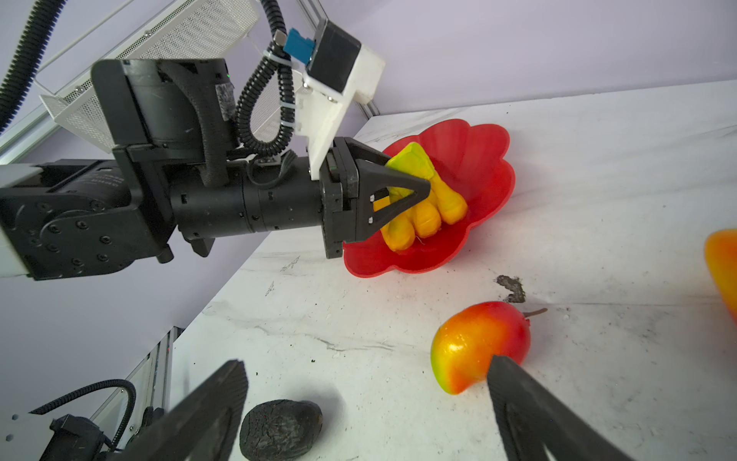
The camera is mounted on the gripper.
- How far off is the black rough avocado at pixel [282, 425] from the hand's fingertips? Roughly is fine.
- 21 centimeters
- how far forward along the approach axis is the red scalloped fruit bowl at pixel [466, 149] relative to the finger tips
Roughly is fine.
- 30 centimeters
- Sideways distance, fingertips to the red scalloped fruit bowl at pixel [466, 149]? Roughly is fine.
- right by 15 centimeters
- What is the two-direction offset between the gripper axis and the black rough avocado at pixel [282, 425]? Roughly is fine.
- left by 7 centimeters / down by 18 centimeters
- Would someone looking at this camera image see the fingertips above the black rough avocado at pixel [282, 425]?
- yes
